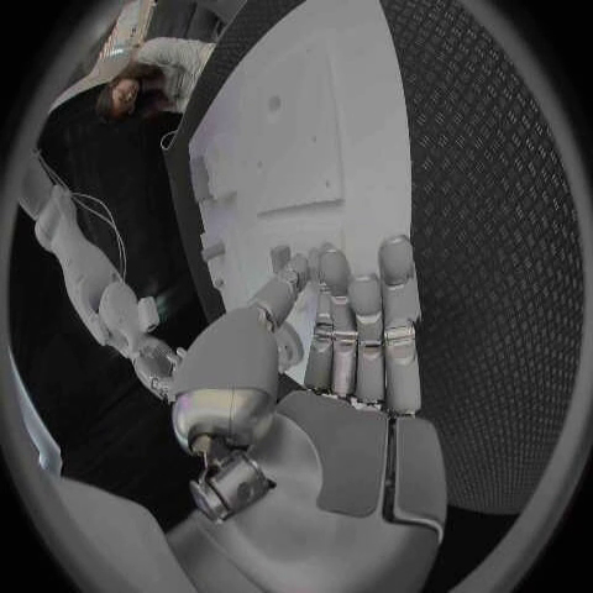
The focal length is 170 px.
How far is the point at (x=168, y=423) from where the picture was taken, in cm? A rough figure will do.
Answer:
I'd say 65 centimeters.
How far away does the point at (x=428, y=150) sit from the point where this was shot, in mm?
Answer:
The depth is 72 millimeters.
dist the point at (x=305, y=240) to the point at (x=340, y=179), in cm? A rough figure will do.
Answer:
Around 6 centimeters.
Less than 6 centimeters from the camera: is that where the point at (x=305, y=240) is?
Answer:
nope
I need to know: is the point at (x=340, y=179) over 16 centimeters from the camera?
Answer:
nope
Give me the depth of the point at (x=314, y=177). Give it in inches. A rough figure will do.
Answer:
Maybe 5 inches.
